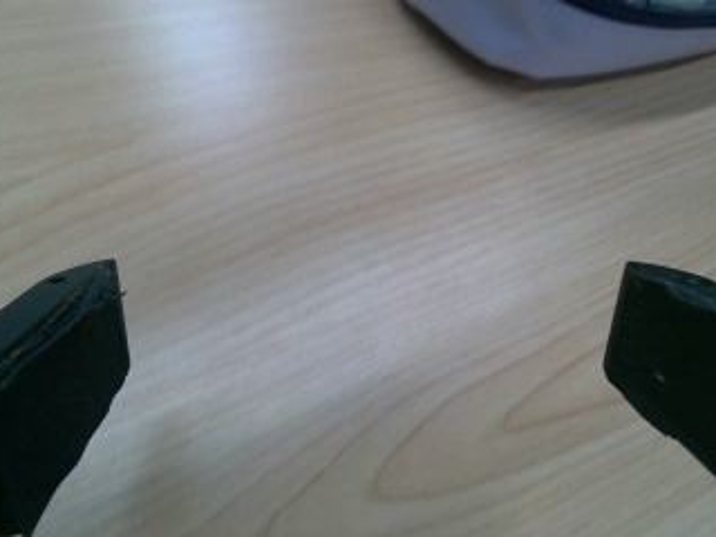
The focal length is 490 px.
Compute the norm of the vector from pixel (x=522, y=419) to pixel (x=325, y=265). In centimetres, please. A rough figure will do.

7

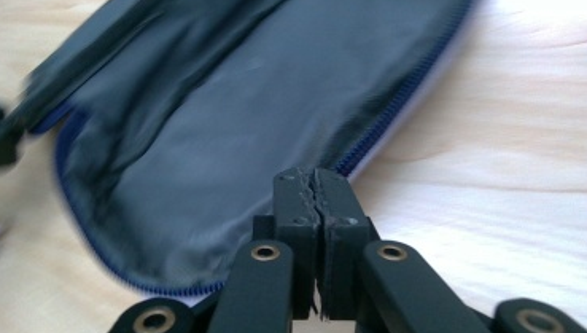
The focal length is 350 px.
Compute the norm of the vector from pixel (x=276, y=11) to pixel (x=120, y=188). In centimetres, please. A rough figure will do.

13

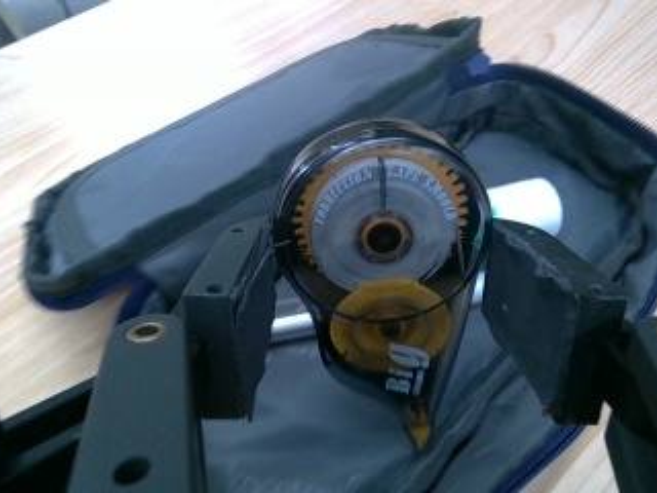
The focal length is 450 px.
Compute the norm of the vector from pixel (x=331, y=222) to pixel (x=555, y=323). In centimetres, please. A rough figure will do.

5

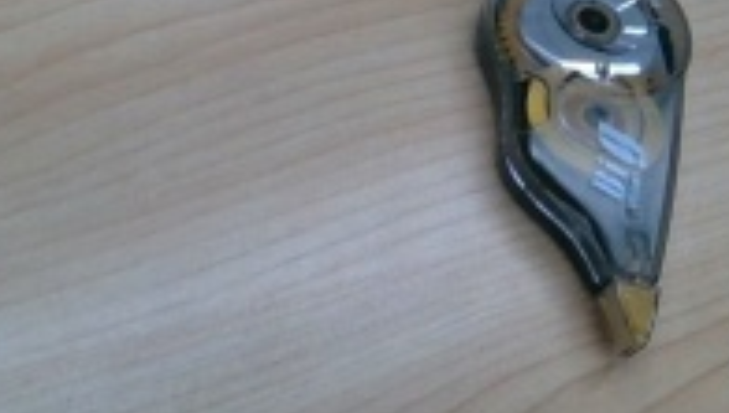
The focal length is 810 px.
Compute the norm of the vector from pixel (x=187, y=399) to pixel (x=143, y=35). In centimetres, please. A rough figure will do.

9

